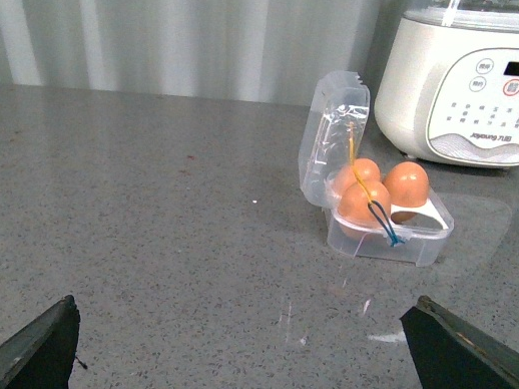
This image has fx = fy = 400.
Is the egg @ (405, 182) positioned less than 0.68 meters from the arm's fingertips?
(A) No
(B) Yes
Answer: B
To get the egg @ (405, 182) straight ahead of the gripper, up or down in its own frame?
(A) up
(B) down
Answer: B
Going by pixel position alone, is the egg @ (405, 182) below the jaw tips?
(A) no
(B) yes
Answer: A
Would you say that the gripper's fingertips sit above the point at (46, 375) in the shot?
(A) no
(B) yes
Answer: B
